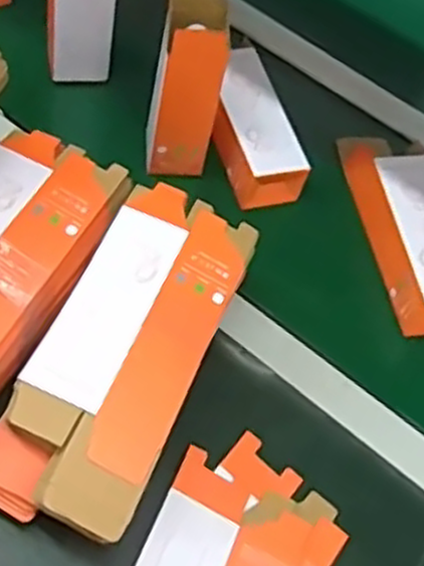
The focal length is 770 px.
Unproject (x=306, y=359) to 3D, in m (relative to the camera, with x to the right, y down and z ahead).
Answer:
(0.086, 0.068, 0.725)

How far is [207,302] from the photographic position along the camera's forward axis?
0.629 m

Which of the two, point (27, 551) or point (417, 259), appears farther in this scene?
point (417, 259)

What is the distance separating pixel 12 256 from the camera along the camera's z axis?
2.015 feet

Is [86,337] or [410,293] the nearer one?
[86,337]

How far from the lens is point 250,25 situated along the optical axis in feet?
2.920

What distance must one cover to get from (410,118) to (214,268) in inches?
15.26

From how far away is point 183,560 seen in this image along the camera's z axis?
24.22 inches

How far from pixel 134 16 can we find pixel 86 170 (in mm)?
229

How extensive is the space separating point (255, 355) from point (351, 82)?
0.374 m

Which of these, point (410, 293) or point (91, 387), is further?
point (410, 293)

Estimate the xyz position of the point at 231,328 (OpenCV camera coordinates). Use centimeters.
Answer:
(1.7, 4.1, 73.6)

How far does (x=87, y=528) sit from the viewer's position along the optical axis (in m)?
0.545

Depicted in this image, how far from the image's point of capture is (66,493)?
0.545m

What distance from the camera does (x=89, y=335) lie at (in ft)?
1.952

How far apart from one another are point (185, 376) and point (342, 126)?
1.474ft

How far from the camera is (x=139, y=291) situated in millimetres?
615

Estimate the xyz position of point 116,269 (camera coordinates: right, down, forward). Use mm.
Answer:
(-78, -11, 621)

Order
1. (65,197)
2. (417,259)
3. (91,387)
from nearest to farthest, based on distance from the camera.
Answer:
(91,387) → (65,197) → (417,259)

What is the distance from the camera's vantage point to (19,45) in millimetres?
1044

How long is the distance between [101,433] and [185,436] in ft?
0.375

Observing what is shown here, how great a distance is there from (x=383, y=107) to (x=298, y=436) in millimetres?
424

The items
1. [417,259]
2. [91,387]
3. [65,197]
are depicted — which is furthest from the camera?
[417,259]
